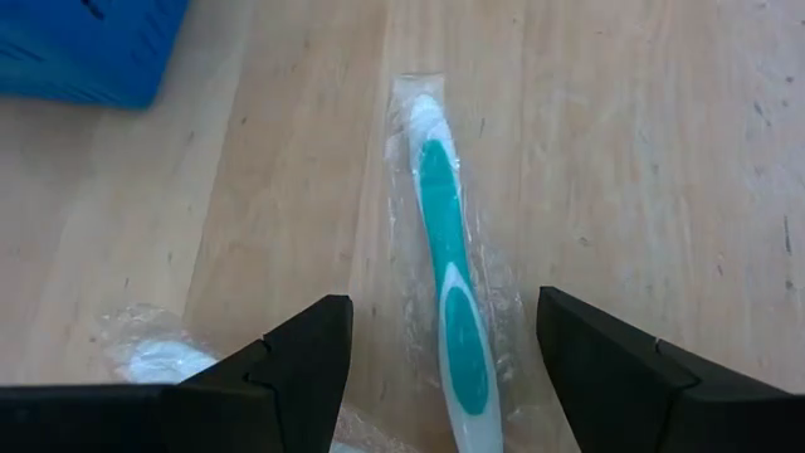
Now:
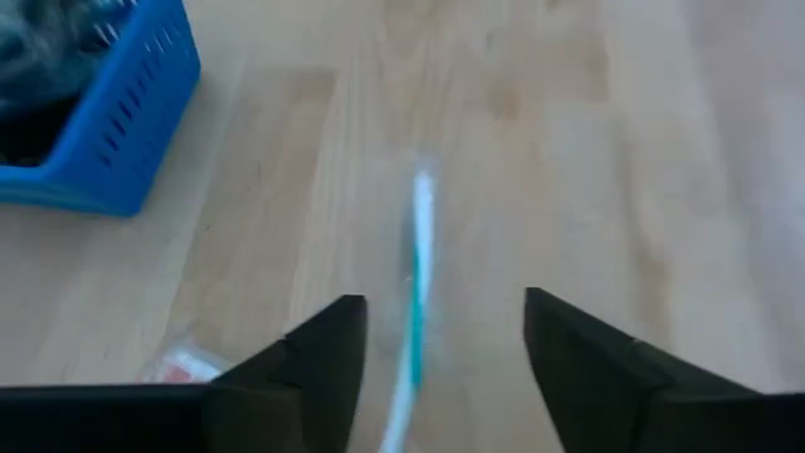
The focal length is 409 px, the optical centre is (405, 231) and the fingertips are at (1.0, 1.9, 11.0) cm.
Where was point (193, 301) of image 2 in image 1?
[232, 215]
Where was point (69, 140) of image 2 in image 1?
out of view
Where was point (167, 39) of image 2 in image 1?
out of view
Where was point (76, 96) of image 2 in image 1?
out of view
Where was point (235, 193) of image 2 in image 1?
[278, 68]
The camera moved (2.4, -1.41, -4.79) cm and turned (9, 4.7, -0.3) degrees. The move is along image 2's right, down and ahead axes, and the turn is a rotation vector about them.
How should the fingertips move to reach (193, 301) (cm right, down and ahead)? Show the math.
Match in image 1: (232, 215)
Lens distortion: small
Corrected for the turn = (232, 215) rotated by (-9, -4.7, 0.3) degrees = (190, 279)
Disparity in y = 279 - 301 = -22 px
Pixels from centre = 279 - 231 = 48 px
Depth = (focal length × move down - pixels from centre × move ahead) / disparity = (409 × (-1.41) - 48 × (-4.79)) / (-22) = (-576.69 - (-229.92)) / (-22) = -346.77 / (-22) = 15.8 cm
Right of the camera = (x - centre x) × depth / focal length = (193 - 405) × 15.8 / 409 = -8.2 cm
Down from the camera = (y - centre y) × depth / focal length = (301 - 231) × 15.8 / 409 = 2.7 cm
From the fingertips = (right, down, depth) - fingertips = (-8.2, 2.7, 15.8) - (1.0, 1.9, 11.0) = (-9.2, 0.8, 4.8) cm
Is that point where the fingertips would close? no
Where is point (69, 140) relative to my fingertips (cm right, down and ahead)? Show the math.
Match in image 1: out of view, so can't triangulate
Estimated depth ≈ 13.1 cm
Right of the camera ≈ -10.9 cm
Down from the camera ≈ -3.0 cm
From the fingertips = (right, down, depth) - fingertips = (-10.9, -3.0, 13.1) - (1.0, 1.9, 11.0) = (-11.9, -4.9, 2.1) cm
Is that point where the fingertips would close? no
